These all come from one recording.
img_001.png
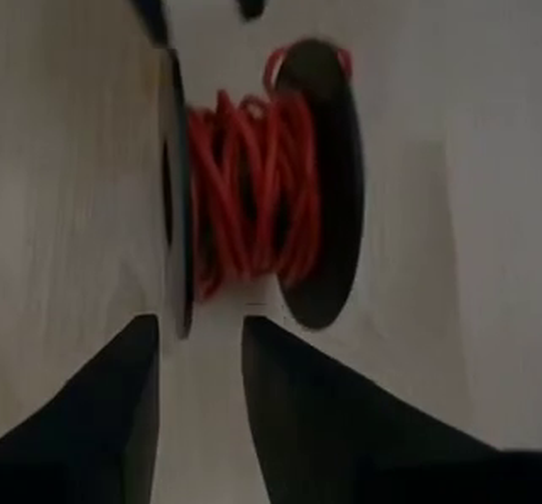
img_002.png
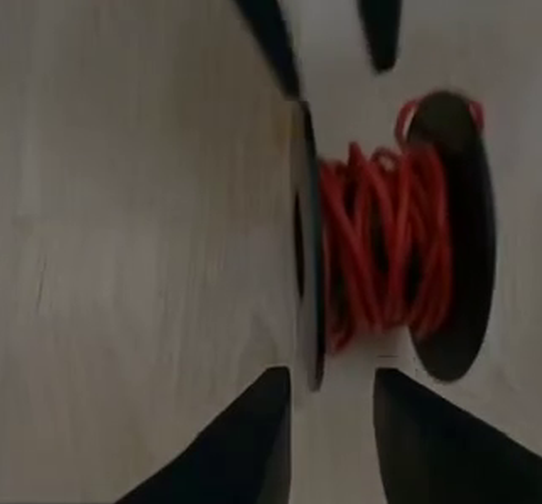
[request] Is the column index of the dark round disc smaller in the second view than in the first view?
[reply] No.
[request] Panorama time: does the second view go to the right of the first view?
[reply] No.
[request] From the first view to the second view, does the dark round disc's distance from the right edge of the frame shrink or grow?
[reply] Shrink.
